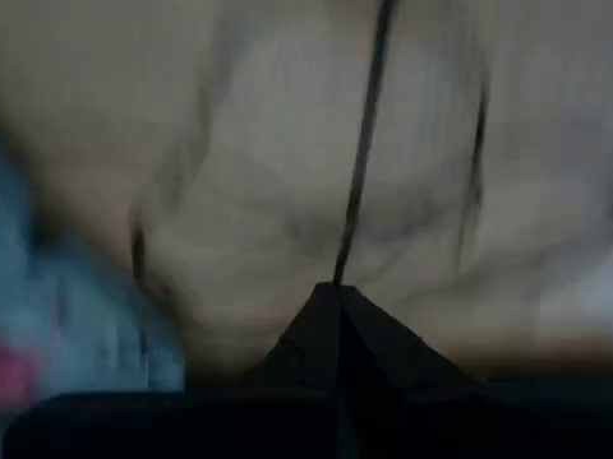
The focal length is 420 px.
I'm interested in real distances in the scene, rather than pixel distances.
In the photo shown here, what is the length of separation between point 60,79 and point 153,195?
44mm

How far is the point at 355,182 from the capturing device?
0.441ft

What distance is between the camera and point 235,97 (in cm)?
11.8

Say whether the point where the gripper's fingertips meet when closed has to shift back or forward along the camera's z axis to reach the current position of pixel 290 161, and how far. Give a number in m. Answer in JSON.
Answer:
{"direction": "forward", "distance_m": 0.022}

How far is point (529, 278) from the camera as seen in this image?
0.154 meters

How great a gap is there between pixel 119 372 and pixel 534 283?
0.550 ft

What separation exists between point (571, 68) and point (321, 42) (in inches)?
2.54

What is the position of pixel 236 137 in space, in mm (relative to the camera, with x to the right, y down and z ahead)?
(-21, -28, 126)

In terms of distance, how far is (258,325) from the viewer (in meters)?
0.177

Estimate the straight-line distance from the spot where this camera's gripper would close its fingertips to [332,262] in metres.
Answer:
0.047

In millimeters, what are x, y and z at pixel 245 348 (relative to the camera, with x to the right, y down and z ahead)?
(-27, 54, 185)

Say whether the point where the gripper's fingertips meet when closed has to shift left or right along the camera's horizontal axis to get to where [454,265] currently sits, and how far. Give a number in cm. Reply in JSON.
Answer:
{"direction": "right", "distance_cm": 4.5}

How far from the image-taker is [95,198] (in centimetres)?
14.3

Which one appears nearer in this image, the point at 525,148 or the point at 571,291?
the point at 525,148

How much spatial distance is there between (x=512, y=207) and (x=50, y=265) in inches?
6.18

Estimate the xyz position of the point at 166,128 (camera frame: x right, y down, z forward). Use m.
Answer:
(-0.043, -0.031, 0.125)

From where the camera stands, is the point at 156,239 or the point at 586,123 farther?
the point at 156,239

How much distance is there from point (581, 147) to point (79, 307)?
0.175 metres

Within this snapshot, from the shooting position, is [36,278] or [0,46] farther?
[36,278]

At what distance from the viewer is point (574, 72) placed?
0.108 m

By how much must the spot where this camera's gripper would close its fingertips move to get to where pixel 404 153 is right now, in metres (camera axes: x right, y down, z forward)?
(0.021, -0.042, 0.017)

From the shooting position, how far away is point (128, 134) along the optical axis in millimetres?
127

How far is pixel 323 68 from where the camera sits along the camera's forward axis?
11.1 centimetres

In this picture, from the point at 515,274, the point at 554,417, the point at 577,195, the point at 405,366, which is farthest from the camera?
the point at 515,274

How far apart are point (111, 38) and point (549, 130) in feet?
0.405

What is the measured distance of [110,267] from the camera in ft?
0.529

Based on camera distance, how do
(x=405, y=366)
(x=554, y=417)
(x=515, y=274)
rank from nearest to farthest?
(x=554, y=417) → (x=405, y=366) → (x=515, y=274)
